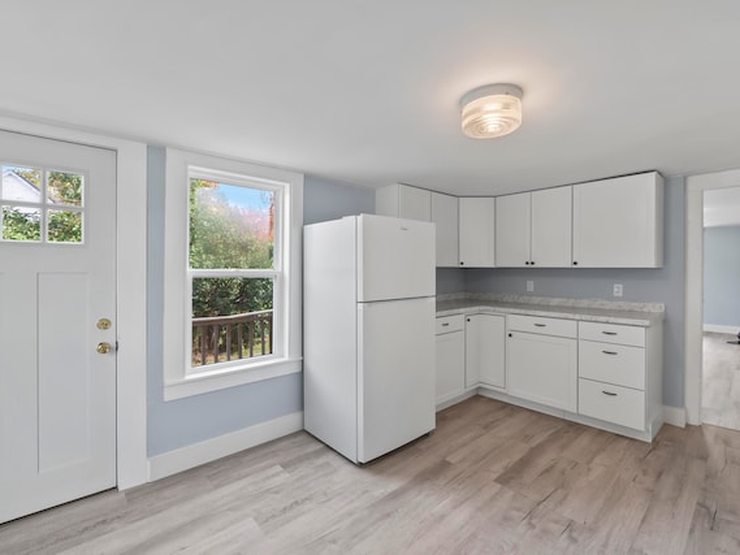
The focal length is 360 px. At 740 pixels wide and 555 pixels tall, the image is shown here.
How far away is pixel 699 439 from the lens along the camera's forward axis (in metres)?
2.73

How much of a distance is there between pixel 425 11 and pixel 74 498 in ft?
9.76

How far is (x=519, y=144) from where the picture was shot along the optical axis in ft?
7.57

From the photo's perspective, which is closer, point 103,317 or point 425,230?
point 103,317

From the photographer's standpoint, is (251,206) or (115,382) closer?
(115,382)

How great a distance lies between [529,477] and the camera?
2.26 m

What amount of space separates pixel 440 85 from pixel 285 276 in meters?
1.87

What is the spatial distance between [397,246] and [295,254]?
874mm

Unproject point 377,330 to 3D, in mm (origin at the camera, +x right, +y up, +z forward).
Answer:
(55, -367, 2478)

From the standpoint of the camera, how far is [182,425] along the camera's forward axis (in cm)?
243

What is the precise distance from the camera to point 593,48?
4.25 feet

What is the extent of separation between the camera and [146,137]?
7.16 ft

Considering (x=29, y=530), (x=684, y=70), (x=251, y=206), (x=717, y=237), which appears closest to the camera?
(x=684, y=70)

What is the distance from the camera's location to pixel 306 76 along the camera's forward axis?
1.51 meters

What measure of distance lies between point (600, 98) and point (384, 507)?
7.74 ft

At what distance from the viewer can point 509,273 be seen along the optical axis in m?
4.16

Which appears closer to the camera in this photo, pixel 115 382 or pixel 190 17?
pixel 190 17

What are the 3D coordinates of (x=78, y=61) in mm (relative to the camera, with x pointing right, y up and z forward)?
(-1127, 836, 1414)

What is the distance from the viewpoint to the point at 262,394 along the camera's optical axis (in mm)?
2772

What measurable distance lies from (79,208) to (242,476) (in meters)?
1.90

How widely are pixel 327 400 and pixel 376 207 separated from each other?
1.87 metres

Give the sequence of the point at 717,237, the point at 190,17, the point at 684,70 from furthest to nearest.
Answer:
the point at 717,237 > the point at 684,70 > the point at 190,17

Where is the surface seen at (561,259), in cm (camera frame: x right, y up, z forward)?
(182, 17, 339)
